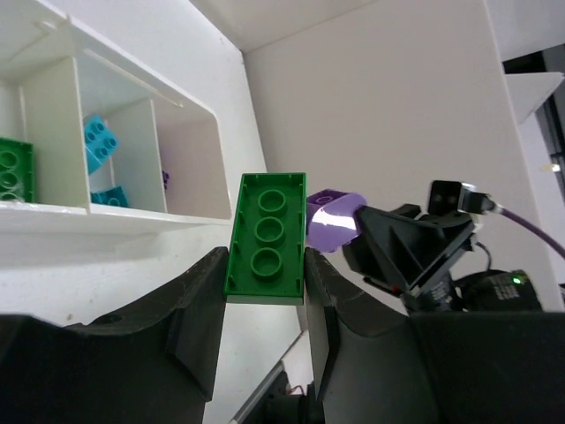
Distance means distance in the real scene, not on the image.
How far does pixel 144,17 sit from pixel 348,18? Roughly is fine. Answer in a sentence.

That's roughly 51 centimeters.

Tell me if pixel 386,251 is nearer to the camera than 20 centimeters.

no

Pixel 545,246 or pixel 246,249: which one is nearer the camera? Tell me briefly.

Pixel 246,249.

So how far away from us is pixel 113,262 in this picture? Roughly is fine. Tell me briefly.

34 centimeters.

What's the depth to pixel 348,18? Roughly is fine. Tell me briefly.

Maybe 80 centimeters.

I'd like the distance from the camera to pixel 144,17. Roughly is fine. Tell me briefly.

48 centimeters.

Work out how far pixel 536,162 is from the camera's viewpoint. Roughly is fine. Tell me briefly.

Estimated at 229 centimeters.

